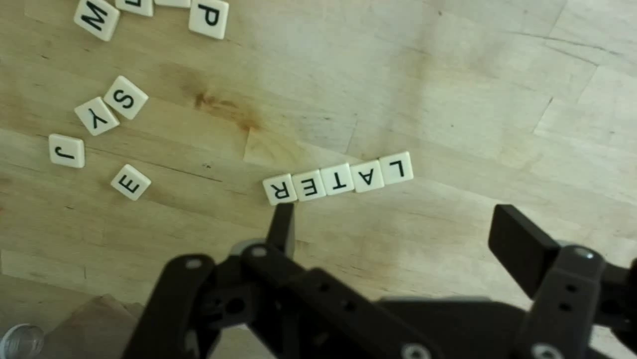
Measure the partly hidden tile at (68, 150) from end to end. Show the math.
Actual size ≈ 2.1 cm
Edge pixels: (49, 147), (84, 154)
Size in pixels = sqrt((84 - 49)^2 + (154 - 147)^2) = 36 px
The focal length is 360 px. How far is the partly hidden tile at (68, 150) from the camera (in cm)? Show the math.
Distance = focal length * actual size / size in pixels = 360 * 2.1 / 36 = 21.0 cm
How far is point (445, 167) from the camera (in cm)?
23.1
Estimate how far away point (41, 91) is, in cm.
21.4
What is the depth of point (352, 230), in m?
0.251
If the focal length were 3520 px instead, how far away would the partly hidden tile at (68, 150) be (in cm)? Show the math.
Distance = focal length * actual size / size in pixels = 3520 * 2.1 / 36 = 205.3 cm
